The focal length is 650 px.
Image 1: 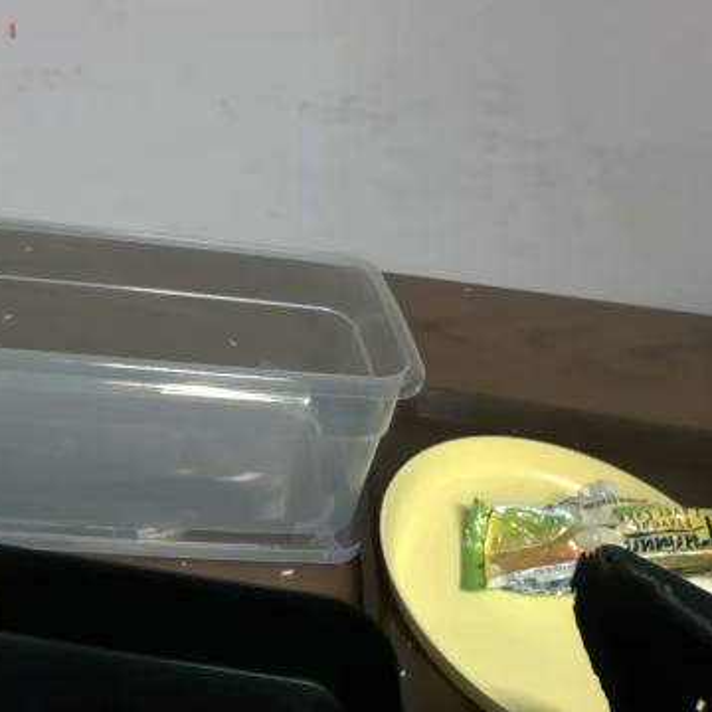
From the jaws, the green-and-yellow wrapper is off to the right as seen in the photo.
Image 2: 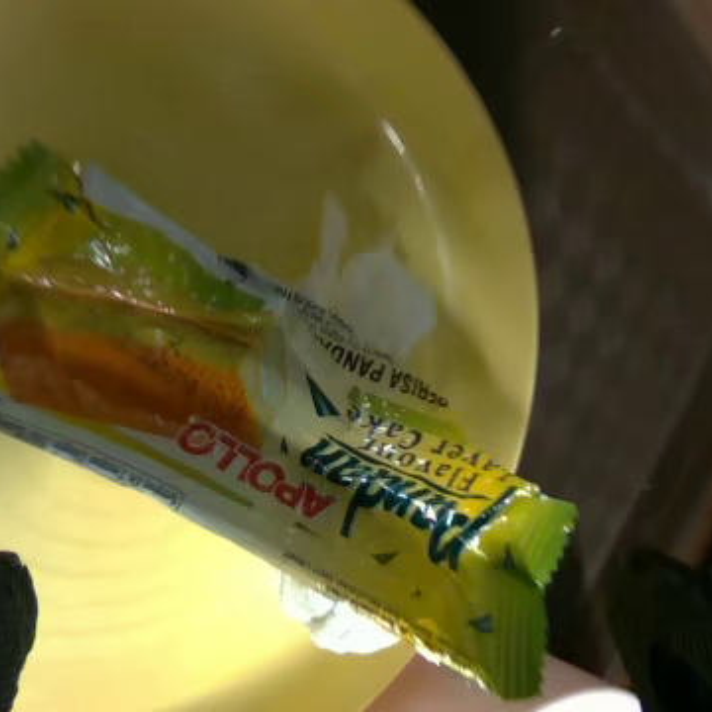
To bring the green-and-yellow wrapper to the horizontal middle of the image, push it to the right.
